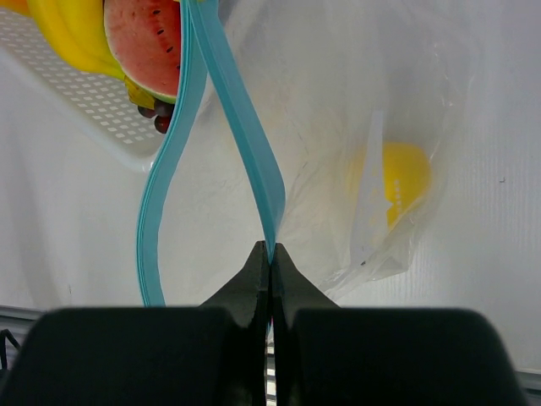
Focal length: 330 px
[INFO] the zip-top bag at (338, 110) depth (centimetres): 32.8
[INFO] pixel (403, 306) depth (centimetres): 34.8
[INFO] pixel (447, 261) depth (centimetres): 32.4
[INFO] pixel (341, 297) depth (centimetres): 36.7
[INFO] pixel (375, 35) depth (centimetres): 30.4
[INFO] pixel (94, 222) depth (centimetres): 46.9
